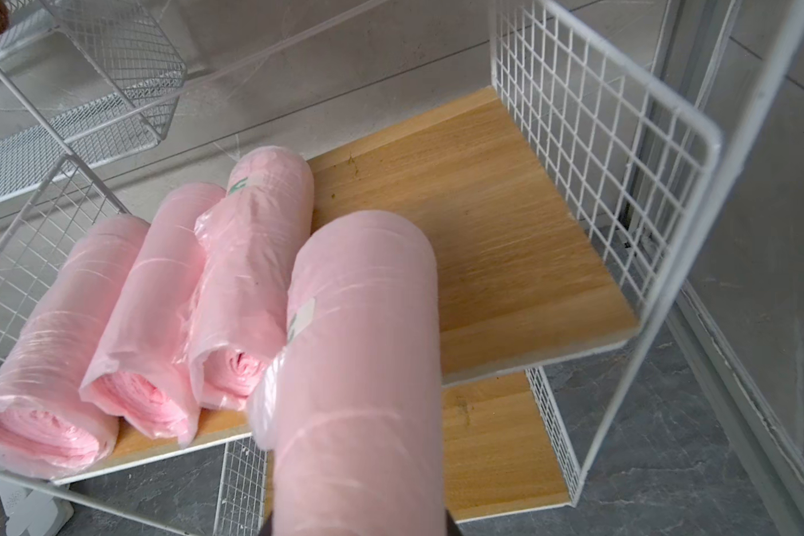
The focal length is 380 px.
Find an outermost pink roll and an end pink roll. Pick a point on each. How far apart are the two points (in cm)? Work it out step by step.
Outermost pink roll: pixel (48, 432), depth ≈ 18.7 cm
End pink roll: pixel (254, 231), depth ≈ 17.3 cm
Gap across the image ≈ 13.6 cm
Depth gap = 18.7 - 17.3 = 1.4 cm
Straight-line distance = √(gap across the image² + depth gap²) = √(13.6² + 1.4²) = 13.7 cm
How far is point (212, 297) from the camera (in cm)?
15.3
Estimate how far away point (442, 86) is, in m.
0.383
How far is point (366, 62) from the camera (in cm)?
36.9
